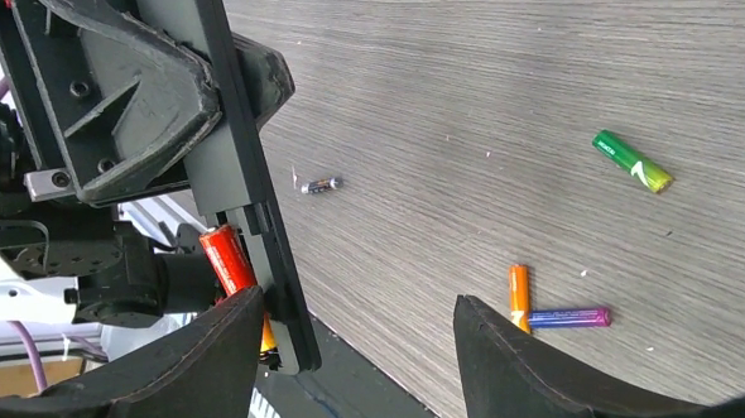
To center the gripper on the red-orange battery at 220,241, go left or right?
Left.
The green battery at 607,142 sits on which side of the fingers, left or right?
Right.
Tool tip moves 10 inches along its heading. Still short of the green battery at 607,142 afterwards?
Nope.
